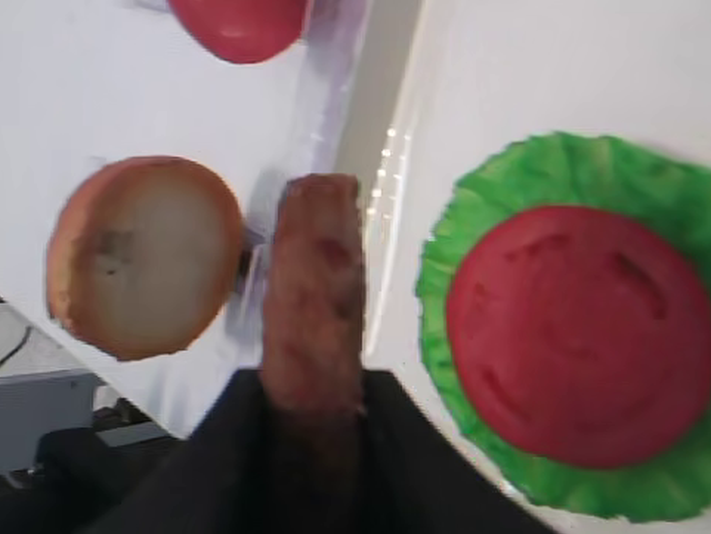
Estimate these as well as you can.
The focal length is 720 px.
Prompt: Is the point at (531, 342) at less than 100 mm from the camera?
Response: no

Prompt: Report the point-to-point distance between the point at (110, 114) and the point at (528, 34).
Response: about 259 mm

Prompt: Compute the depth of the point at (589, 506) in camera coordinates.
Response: about 225 mm

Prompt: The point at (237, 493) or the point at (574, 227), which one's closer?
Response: the point at (237, 493)

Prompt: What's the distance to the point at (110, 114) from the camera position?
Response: about 422 mm

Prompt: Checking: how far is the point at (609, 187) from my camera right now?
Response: about 229 mm

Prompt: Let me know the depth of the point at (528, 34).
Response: about 268 mm

